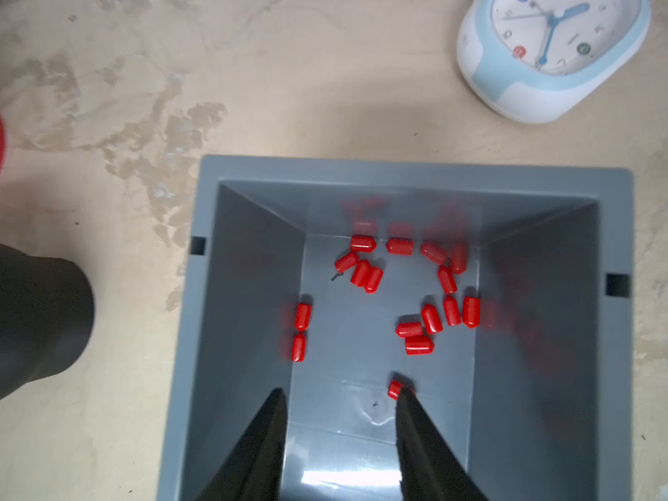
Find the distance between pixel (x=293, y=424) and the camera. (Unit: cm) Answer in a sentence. It's about 21.6 cm away.
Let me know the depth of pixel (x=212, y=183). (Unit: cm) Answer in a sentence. Pixel (x=212, y=183) sits about 12.0 cm away.
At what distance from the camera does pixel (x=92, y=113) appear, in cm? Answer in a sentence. Pixel (x=92, y=113) sits about 28.4 cm away.
